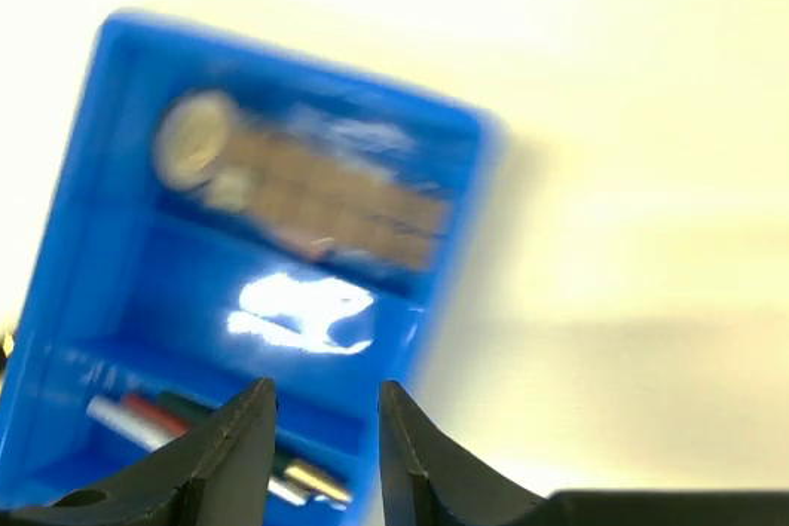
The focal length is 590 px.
Exercise: find the lateral displacement from the fingertips to the round compact seen at (196,128).
a) 79 millimeters to the left b) 79 millimeters to the right
Answer: a
In the direction the fingers point, how far is the round compact seen at (196,128) ahead of the jaws?
a) 121 millimeters b) 71 millimeters c) 41 millimeters d) 207 millimeters
Answer: d
How far into the scene is the blue divided bin seen at (141,277), counting from the camera?
a) 367 millimeters b) 592 millimeters
Answer: a
Determine if the blue divided bin seen at (141,277) is positioned left of the end effector.
a) No b) Yes
Answer: b
